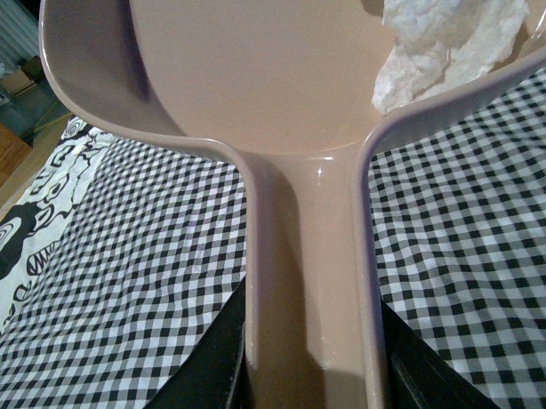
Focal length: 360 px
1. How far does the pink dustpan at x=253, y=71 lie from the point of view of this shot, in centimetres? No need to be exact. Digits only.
18
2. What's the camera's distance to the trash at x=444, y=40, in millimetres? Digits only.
134
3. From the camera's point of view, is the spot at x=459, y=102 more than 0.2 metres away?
No
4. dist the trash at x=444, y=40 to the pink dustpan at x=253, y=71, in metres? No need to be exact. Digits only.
0.09
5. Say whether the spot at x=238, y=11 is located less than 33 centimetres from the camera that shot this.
Yes
